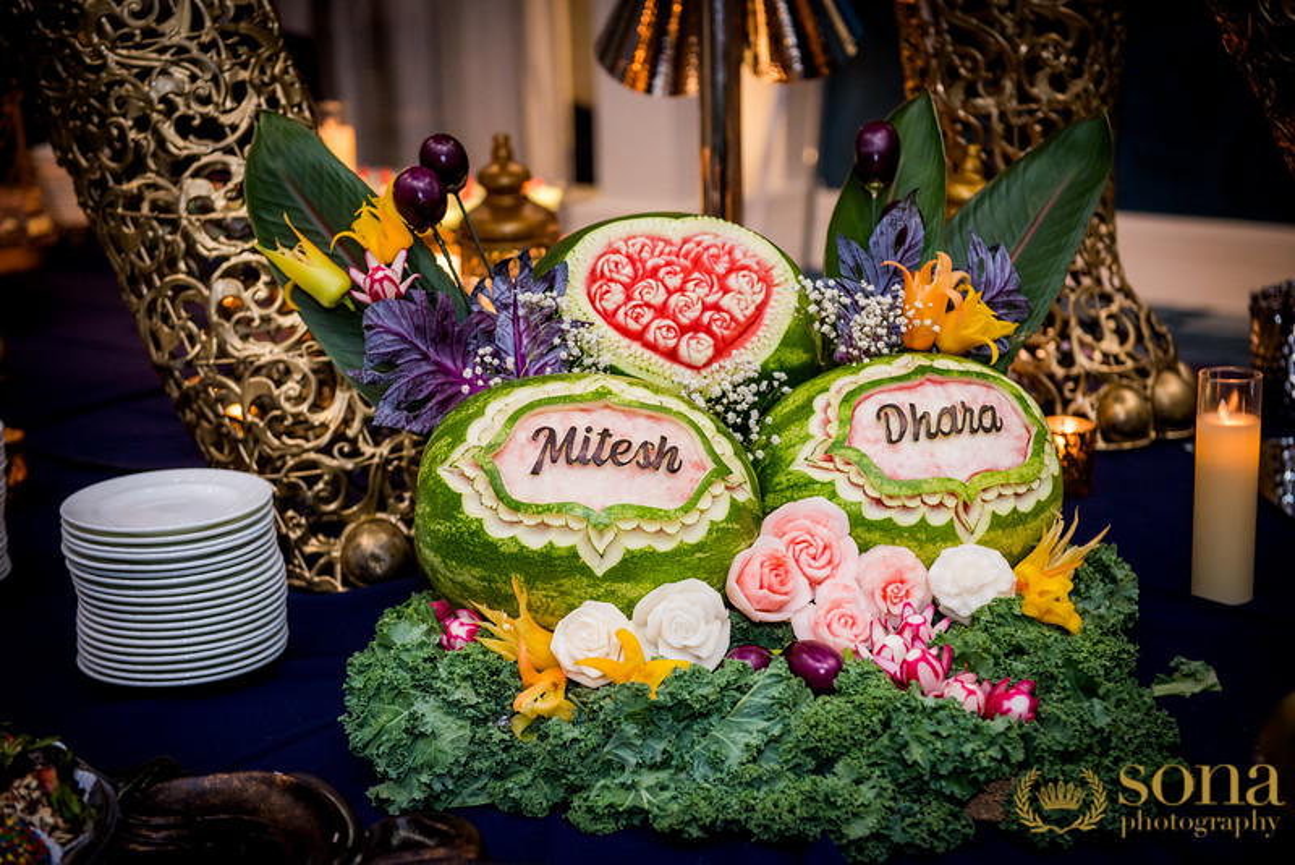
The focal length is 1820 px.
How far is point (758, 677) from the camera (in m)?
1.552
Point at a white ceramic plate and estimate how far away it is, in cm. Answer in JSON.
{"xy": [180, 564], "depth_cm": 166.5}
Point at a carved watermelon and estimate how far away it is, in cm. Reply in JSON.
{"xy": [580, 494], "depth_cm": 163.1}
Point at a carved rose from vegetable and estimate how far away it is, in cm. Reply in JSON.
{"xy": [815, 538], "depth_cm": 165.6}
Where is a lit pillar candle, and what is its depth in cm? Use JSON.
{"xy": [1226, 485], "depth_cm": 185.1}
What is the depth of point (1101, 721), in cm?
153.0
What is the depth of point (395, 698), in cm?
158.4
